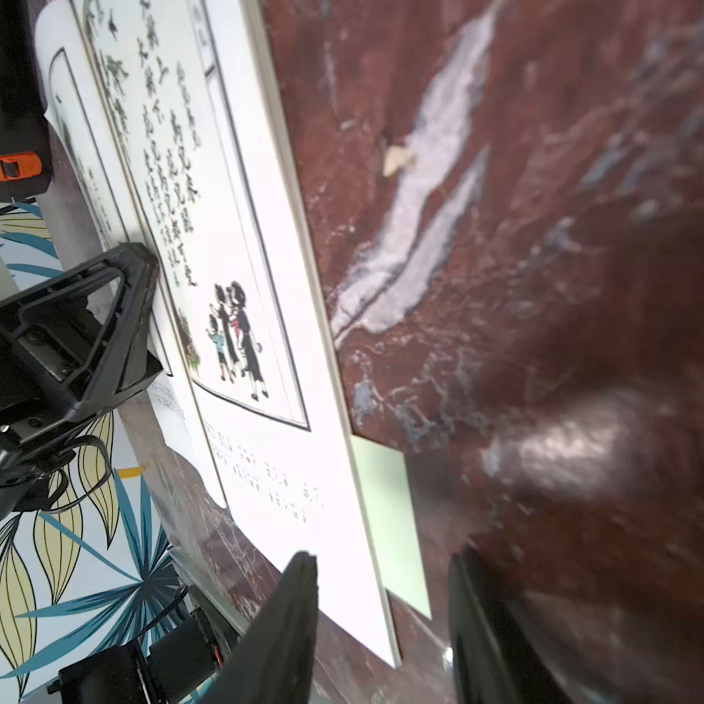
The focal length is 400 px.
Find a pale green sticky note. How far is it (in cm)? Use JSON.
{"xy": [391, 524], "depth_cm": 11.6}
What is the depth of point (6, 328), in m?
0.200
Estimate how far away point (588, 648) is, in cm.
7.5
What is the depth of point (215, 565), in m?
0.381
